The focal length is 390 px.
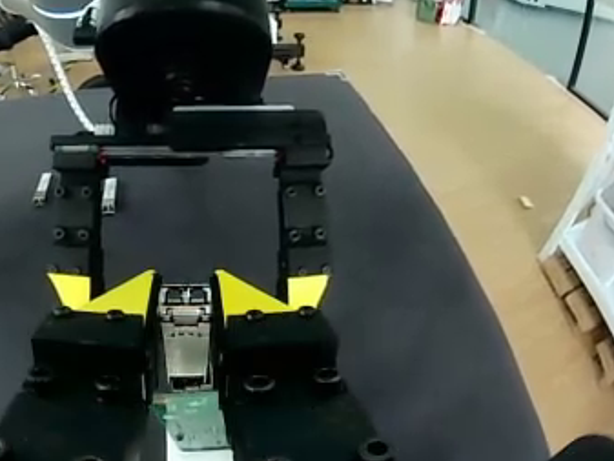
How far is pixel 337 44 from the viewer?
2.707 m

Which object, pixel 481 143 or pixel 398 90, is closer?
pixel 481 143

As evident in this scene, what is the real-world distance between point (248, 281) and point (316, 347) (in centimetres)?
27.1

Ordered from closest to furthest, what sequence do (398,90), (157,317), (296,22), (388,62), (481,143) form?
(157,317)
(481,143)
(398,90)
(388,62)
(296,22)

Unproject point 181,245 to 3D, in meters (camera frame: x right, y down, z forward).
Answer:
(-0.122, 0.016, 0.366)

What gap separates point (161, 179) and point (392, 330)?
30.5 centimetres

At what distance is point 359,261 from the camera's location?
1.241 ft

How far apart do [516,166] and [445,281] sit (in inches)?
69.27

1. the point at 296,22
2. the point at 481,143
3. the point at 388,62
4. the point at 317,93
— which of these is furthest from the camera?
the point at 296,22

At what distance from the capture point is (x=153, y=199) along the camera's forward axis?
0.402m

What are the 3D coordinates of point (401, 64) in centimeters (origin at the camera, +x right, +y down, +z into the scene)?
(73.5, -113.0, 254.7)

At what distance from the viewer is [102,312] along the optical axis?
0.275ft

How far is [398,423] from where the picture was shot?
271 millimetres

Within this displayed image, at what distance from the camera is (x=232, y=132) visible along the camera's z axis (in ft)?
0.442

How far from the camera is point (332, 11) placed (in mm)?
3359

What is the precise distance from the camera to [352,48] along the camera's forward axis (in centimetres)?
267.2

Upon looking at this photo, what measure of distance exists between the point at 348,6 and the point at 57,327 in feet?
13.818

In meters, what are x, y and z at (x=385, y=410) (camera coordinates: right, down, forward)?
(0.069, 0.143, 0.278)

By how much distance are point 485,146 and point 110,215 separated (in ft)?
6.478

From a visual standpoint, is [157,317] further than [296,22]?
No

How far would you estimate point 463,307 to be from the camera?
348mm

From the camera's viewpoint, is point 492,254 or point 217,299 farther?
point 492,254

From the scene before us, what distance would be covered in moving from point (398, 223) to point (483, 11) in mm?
4228
